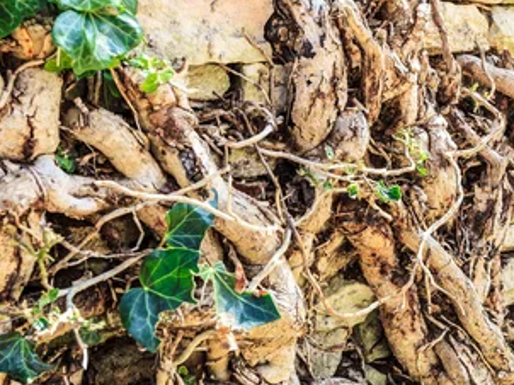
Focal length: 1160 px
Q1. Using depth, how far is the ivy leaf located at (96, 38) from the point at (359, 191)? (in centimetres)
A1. 27.8

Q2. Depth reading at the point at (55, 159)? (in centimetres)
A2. 86.0

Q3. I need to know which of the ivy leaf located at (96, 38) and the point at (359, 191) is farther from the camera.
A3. point at (359, 191)

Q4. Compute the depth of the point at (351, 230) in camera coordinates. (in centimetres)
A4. 103.4

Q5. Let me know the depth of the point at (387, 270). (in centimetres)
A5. 106.9

